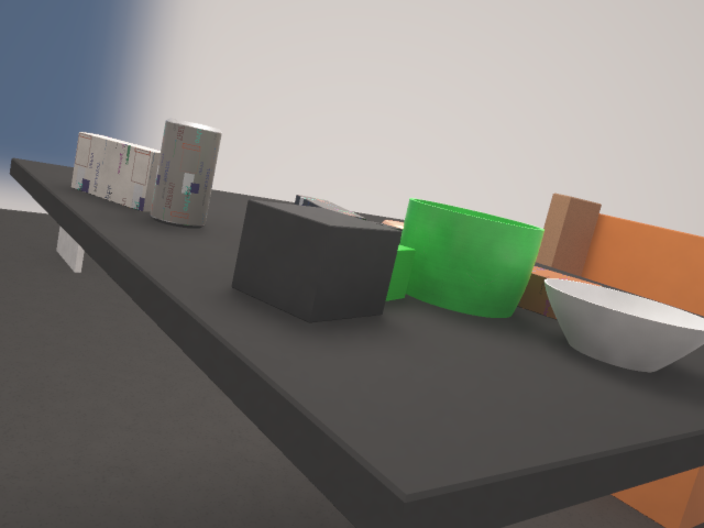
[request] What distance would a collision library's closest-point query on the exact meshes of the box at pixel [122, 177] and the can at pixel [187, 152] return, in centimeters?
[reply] 2.2 centimeters
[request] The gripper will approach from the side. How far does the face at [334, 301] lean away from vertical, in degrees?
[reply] 0 degrees
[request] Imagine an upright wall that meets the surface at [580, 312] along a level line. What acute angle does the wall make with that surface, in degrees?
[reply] 31 degrees
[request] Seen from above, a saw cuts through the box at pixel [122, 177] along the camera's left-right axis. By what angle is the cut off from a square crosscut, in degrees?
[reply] 61 degrees
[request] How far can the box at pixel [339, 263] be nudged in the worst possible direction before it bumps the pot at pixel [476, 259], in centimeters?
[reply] 9.4 centimeters
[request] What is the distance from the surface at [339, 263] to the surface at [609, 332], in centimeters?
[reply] 23.5 centimeters
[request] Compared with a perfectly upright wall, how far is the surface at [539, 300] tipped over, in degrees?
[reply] 0 degrees
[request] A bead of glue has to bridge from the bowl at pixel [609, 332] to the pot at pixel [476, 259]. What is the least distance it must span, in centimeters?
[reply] 2.4 centimeters
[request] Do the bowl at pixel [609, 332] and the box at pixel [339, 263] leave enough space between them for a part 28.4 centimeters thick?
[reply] No
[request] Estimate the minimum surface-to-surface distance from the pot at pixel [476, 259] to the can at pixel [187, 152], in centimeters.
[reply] 24.3 centimeters
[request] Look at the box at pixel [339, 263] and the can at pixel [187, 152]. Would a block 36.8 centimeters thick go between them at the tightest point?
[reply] No
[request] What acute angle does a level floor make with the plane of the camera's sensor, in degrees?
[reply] 80 degrees
